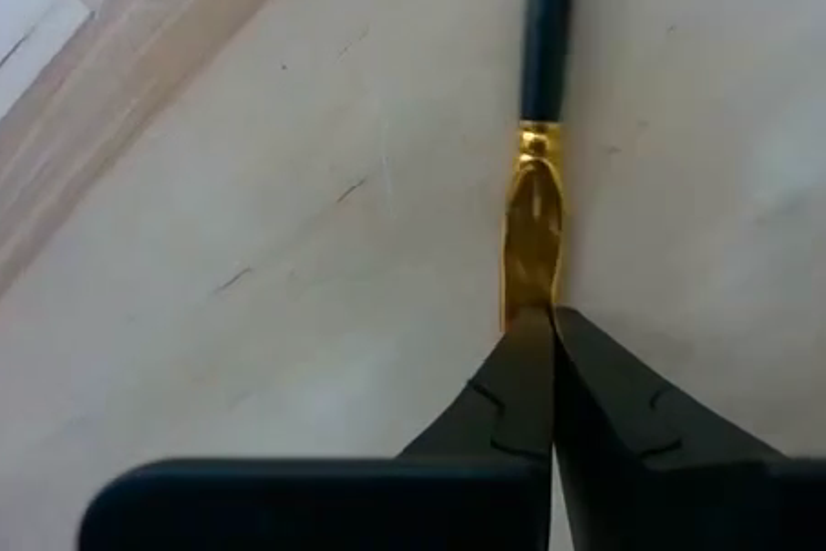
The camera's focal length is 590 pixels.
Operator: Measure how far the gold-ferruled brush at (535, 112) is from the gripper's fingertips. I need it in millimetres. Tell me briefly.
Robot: Straight-line range from the fingertips to the gold-ferruled brush at (535, 112): 40 mm.
